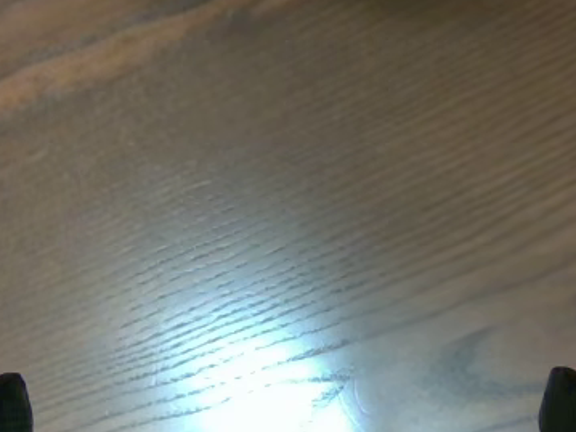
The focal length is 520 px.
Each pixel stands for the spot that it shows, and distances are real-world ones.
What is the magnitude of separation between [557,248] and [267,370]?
6.08 inches

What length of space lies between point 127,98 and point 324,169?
0.10 metres

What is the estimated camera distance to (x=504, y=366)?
0.26 meters

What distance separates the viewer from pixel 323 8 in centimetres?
23.1

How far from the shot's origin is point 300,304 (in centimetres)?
25.6

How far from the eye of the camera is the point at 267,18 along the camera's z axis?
23.1 centimetres

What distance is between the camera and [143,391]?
0.864ft

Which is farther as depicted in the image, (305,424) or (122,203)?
(305,424)

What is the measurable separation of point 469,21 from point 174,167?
14.8cm

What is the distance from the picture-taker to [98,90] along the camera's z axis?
0.24 metres

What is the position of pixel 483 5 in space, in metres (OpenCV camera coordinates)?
(0.086, -0.093, 0.231)

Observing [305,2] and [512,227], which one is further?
[512,227]

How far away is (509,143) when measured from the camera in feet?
0.80

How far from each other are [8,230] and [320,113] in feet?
0.52

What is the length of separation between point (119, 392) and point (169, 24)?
181 mm

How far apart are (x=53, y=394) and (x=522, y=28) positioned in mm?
286

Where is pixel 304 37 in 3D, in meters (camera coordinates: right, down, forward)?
(0.007, -0.079, 0.233)

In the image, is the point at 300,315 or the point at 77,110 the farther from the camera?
the point at 300,315

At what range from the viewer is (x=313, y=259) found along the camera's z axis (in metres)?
0.25

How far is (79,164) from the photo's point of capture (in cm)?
24.1

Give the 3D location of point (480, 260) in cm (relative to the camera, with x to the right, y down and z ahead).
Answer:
(9.3, 2.2, 25.3)
